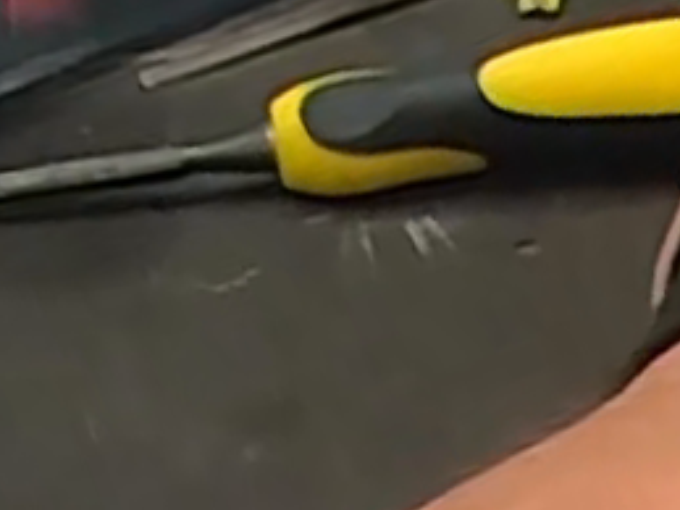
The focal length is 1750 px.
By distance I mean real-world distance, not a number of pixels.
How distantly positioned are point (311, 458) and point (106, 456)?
0.039 metres

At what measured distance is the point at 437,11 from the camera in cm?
51.9

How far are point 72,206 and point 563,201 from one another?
11.5 centimetres

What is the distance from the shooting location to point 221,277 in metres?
0.394

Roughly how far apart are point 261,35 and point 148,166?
82 millimetres

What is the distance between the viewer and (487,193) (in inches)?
16.18

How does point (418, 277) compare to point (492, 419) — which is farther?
point (418, 277)

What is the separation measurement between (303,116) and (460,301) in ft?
0.189

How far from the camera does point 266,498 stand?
0.335 meters

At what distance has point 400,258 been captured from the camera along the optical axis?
1.302ft

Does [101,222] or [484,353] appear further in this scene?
[101,222]

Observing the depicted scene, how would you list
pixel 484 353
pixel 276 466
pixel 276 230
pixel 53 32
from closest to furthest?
pixel 276 466 < pixel 484 353 < pixel 276 230 < pixel 53 32

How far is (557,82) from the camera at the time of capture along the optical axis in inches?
16.07

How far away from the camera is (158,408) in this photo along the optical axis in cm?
35.4

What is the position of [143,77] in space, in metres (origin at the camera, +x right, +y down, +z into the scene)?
(-0.052, -0.047, 0.478)

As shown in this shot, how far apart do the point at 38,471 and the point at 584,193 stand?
0.483ft

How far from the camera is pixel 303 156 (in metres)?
0.411

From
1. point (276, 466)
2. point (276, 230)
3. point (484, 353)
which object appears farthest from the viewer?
point (276, 230)

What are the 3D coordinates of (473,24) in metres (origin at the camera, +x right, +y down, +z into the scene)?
(0.040, -0.068, 0.523)

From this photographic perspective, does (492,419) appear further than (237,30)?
No

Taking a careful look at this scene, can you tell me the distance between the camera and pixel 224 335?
1.231 ft

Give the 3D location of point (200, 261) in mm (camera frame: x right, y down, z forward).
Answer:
(-31, 2, 399)

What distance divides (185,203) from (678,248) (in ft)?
0.610
